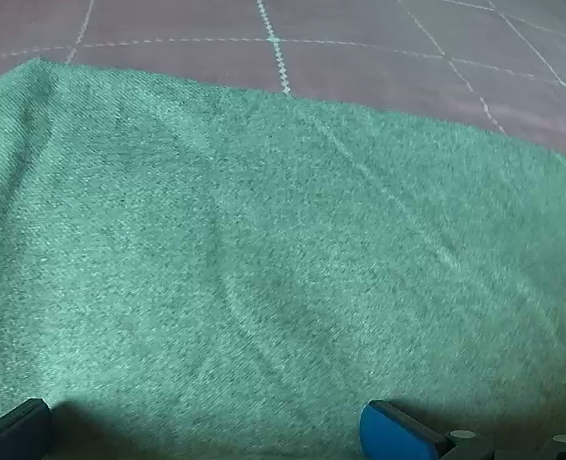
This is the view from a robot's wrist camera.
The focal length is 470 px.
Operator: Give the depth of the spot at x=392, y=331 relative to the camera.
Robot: 16.7 cm
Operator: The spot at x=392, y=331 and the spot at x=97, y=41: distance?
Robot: 30.1 cm
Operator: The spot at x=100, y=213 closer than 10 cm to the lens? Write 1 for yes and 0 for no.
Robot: 0
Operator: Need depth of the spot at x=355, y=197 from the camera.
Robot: 21.4 cm
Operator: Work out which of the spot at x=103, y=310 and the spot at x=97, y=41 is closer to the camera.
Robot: the spot at x=103, y=310
